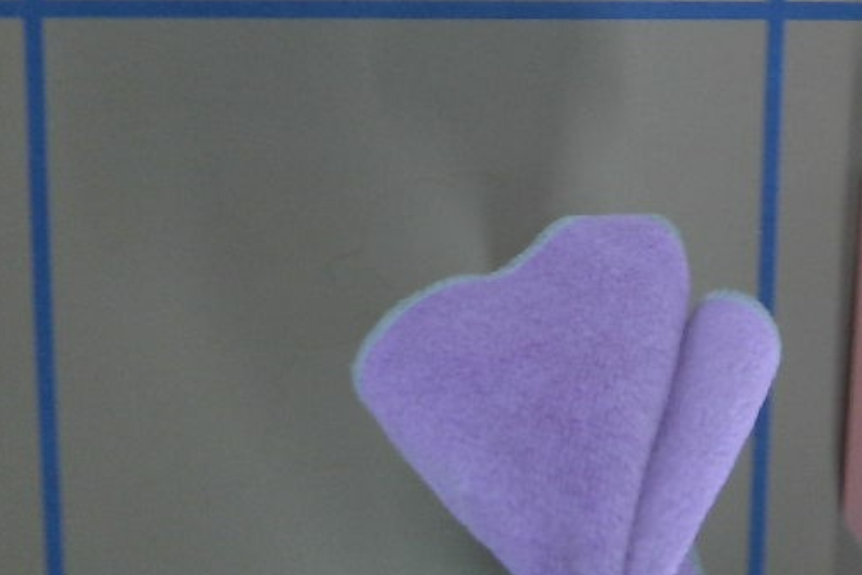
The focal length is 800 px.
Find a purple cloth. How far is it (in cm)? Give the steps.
Location: (570, 405)
Endpoints: (477, 538), (775, 328)
Apparent size = sqrt((775 - 477)^2 + (538 - 328)^2) = 365 px
Actual size ≈ 9.5 cm
Depth = focal length * actual size / apparent size = 800 * 9.5 / 365 = 20.8 cm
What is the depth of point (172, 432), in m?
0.44
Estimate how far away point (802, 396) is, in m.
0.47
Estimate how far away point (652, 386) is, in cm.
20.1
